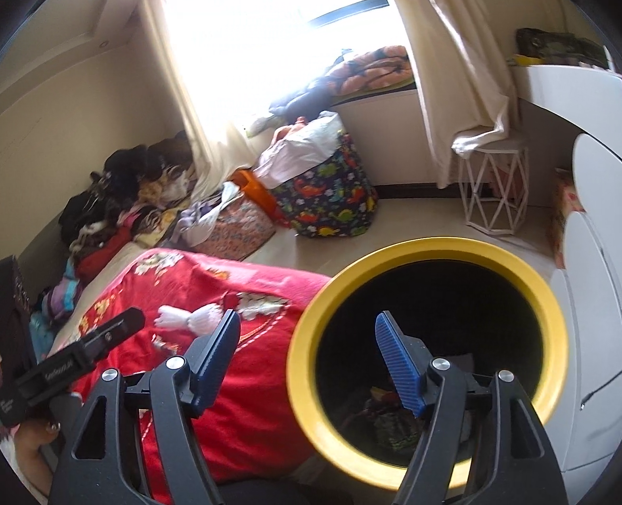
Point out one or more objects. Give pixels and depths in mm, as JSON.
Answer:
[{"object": "red blanket", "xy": [239, 389], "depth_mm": 226}, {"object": "yellow-rimmed bin", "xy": [429, 247], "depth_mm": 269}]

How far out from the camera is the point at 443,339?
31.1 centimetres

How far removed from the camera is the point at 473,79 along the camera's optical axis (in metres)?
0.599

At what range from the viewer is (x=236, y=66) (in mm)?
1470

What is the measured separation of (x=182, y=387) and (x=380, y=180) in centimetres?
146.6

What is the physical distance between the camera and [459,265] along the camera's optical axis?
25.1cm

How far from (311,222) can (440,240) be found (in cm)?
102.5

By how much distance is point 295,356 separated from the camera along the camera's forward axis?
0.215m

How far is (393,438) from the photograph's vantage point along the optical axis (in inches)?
10.57

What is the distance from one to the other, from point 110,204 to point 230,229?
0.990 metres

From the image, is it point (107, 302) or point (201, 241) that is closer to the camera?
point (107, 302)

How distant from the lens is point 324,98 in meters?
1.159

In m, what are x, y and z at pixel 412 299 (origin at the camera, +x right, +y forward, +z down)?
(0.134, 0.297, 0.062)

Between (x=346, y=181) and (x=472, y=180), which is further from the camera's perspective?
(x=346, y=181)

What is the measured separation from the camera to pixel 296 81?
51.31 inches

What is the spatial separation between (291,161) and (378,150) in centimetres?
54.3

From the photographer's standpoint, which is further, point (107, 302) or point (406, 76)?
point (406, 76)

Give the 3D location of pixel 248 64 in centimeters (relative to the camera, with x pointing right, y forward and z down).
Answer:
(-48.2, 142.2, -146.4)
